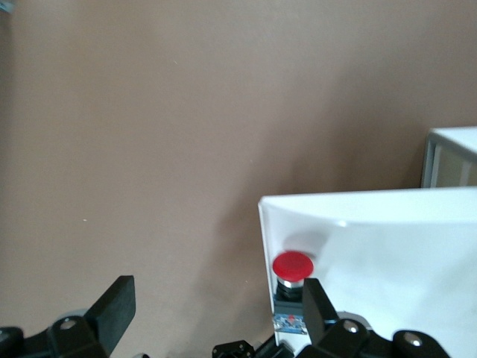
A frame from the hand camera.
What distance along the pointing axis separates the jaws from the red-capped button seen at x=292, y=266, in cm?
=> 8.8 cm
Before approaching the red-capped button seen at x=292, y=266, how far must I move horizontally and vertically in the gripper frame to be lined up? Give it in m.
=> right 0.058 m, down 0.027 m
